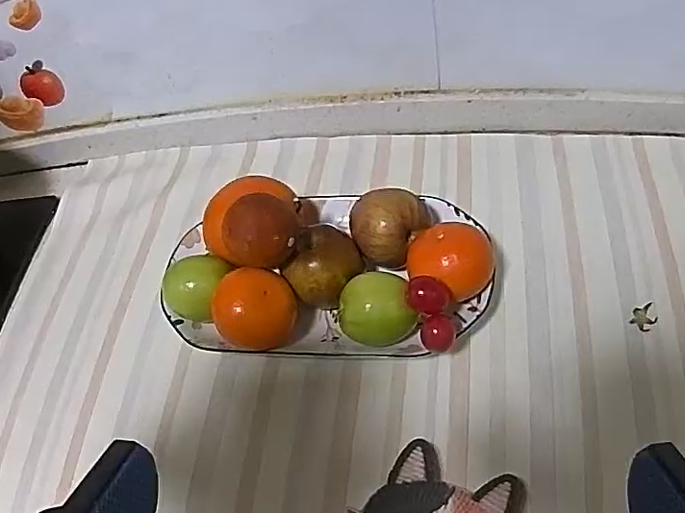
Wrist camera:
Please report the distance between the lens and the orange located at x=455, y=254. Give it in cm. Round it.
Looks like 43 centimetres.
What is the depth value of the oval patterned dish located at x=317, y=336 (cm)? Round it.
46 centimetres, roughly.
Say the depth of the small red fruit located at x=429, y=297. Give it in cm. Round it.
Around 41 centimetres.
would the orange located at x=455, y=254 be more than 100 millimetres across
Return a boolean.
false
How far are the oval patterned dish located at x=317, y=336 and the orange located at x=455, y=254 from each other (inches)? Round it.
Estimated: 5 inches.
